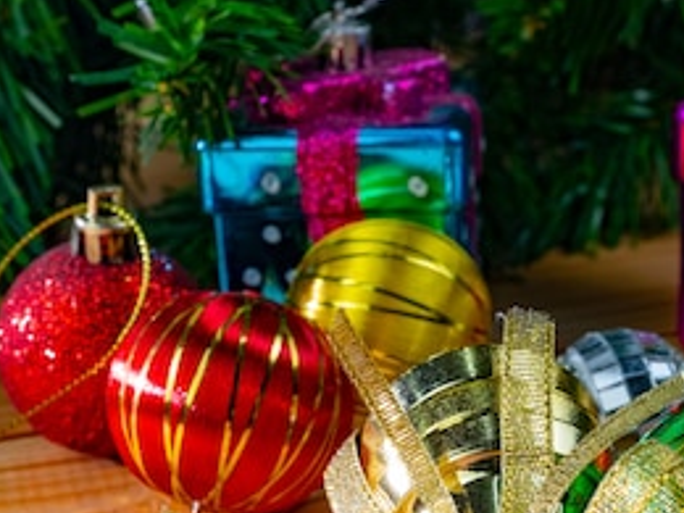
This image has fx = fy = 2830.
Q1. How far from the spot at pixel x=369, y=151 is the blue gift box at x=335, y=185? A rough figure will do.
A1. The 3D distance between the blue gift box at x=335, y=185 and the spot at pixel x=369, y=151 comes to 1 centimeter.

Q2. What's the camera's distance to the blue gift box at x=335, y=185? A rough figure will do.
A2. The depth of the blue gift box at x=335, y=185 is 64 centimeters.

Q3. Identify whichever of the spot at pixel x=369, y=151 and the spot at pixel x=516, y=201 lies farther from the camera.
A3. Looking at the spot at pixel x=369, y=151 and the spot at pixel x=516, y=201, the one further back is the spot at pixel x=516, y=201.

Q4. how far apart the spot at pixel x=516, y=201 and the spot at pixel x=435, y=301
A rough figure will do.
A4. The distance separating the spot at pixel x=516, y=201 and the spot at pixel x=435, y=301 is roughly 14 centimeters.

Q5. The spot at pixel x=306, y=348: more than 100 centimeters from the lens or not? (yes/no)
A5. No

Q6. What depth would a depth sensor at the camera report for the spot at pixel x=435, y=301? A rough figure will do.
A6. Judging by eye, the spot at pixel x=435, y=301 is 60 centimeters from the camera.

